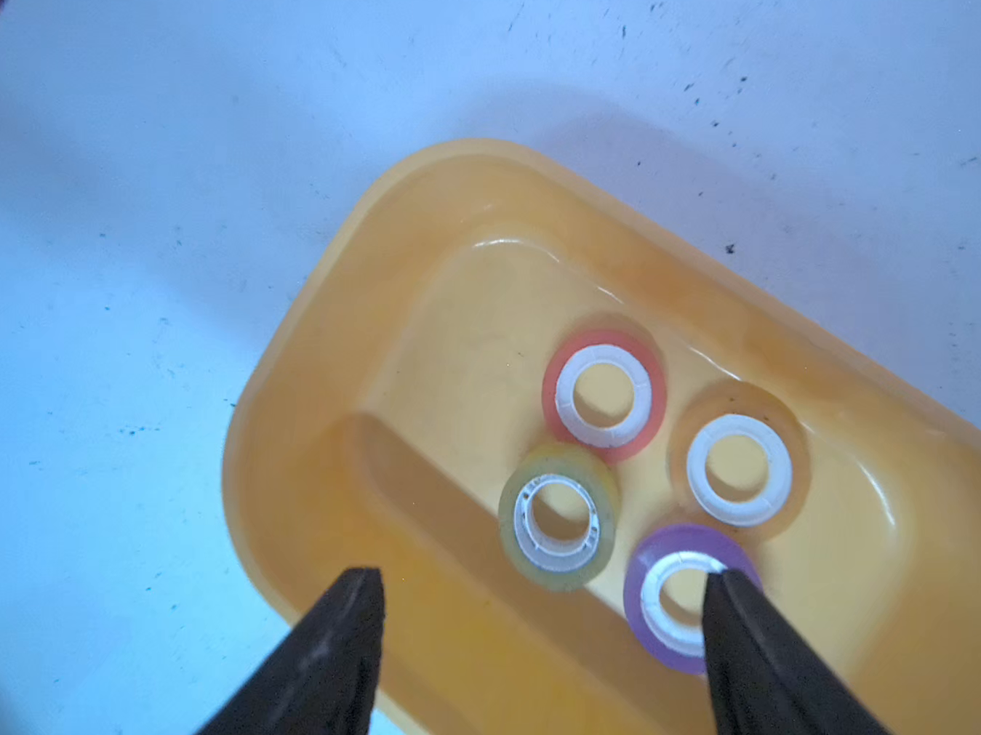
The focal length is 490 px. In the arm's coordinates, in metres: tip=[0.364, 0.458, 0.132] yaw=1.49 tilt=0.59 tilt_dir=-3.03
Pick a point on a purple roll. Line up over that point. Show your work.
Purple roll: pixel (685, 547)
Going straight down, the gripper lands at: (592, 495)
Offset right in the image ≈ 0.036 m
Offset up in the image ≈ -0.019 m
Image right, in the arm's axes = (cos(yaw), sin(yaw)) = (cos(1.49), sin(1.49)) = (0.081, 0.997)
Image up, in the arm's axes = (-sin(yaw), cos(yaw)) = (-0.997, 0.081)
Move = offset right · image right + offset up · image up = 0.036 · (0.081, 0.997) + (-0.019) · (-0.997, 0.081) = (0.022, 0.034) m
New position = tip + move = (0.364, 0.458) + (0.022, 0.034) = (0.386, 0.492) m
Distance to move = √(0.022² + 0.034²) = 0.040 m
Lined up before moving (within 0.02 m)? 0.040 ≥ 0.02, so no
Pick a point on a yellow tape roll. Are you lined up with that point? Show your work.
Yellow tape roll: pixel (554, 562)
Going straight down, the gripper lands at: (592, 495)
Offset right in the image ≈ -0.015 m
Offset up in the image ≈ -0.025 m
Image right, in the arm's axes = (cos(yaw), sin(yaw)) = (cos(1.49), sin(1.49)) = (0.081, 0.997)
Image up, in the arm's axes = (-sin(yaw), cos(yaw)) = (-0.997, 0.081)
Move = offset right · image right + offset up · image up = -0.015 · (0.081, 0.997) + (-0.025) · (-0.997, 0.081) = (0.024, -0.017) m
New position = tip + move = (0.364, 0.458) + (0.024, -0.017) = (0.388, 0.441) m
Distance to move = √(0.024² + (-0.017)²) = 0.029 m
Lined up (within 0.02 m)? 0.029 ≥ 0.02, so no
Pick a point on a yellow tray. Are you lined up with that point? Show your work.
Yellow tray: pixel (922, 573)
Going straight down, the gripper lands at: (592, 495)
Offset right in the image ≈ 0.122 m
Offset up in the image ≈ -0.025 m
Image right, in the arm's axes = (cos(yaw), sin(yaw)) = (cos(1.49), sin(1.49)) = (0.081, 0.997)
Image up, in the arm's axes = (-sin(yaw), cos(yaw)) = (-0.997, 0.081)
Move = offset right · image right + offset up · image up = 0.122 · (0.081, 0.997) + (-0.025) · (-0.997, 0.081) = (0.035, 0.120) m
New position = tip + move = (0.364, 0.458) + (0.035, 0.120) = (0.399, 0.578) m
Distance to move = √(0.035² + 0.120²) = 0.125 m
Lined up (within 0.02 m)? 0.125 ≥ 0.02, so no
